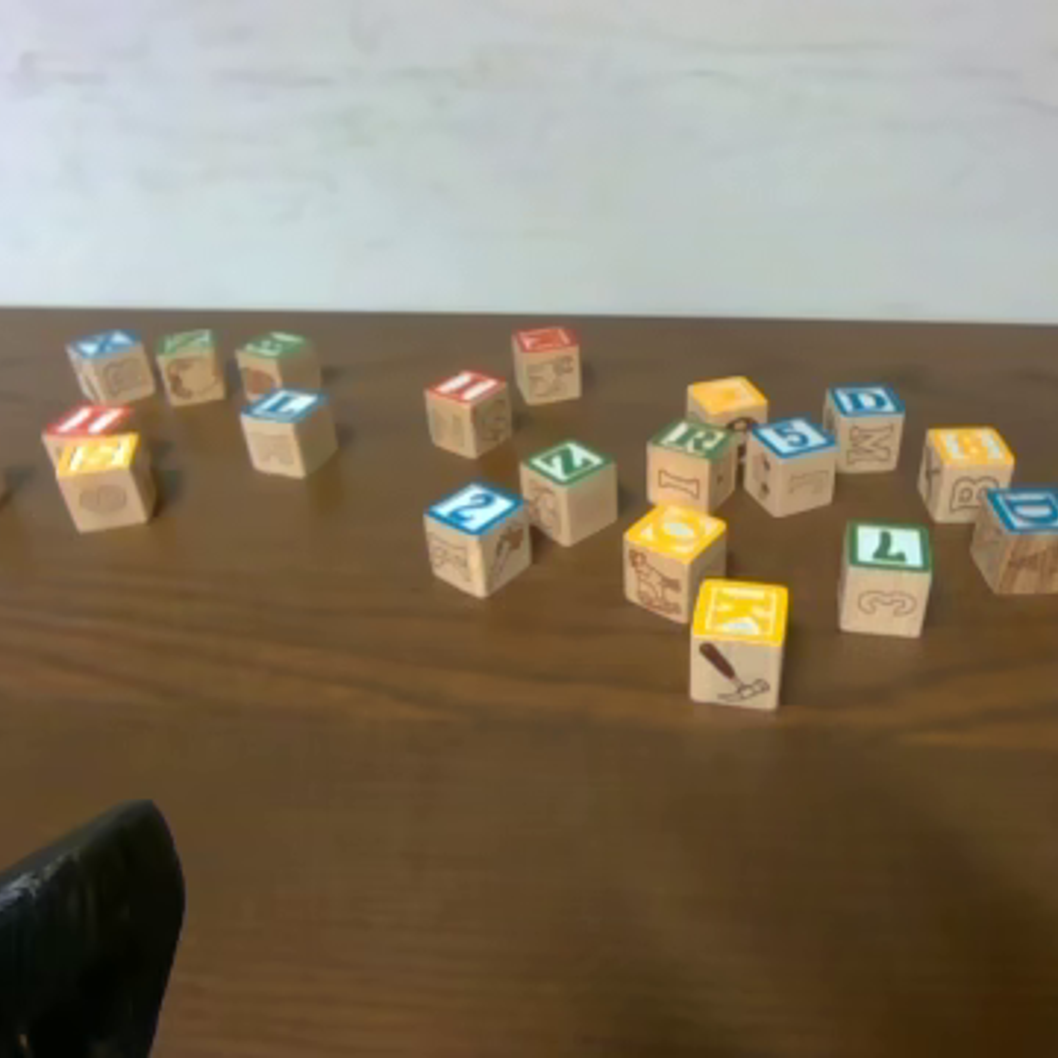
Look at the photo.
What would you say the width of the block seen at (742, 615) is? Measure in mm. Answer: I'd estimate 30 mm.
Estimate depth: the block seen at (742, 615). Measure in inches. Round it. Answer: The camera is 13 in from the block seen at (742, 615).
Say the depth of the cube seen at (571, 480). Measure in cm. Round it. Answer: Close to 39 cm.
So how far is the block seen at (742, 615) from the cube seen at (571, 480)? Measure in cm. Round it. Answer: 11 cm
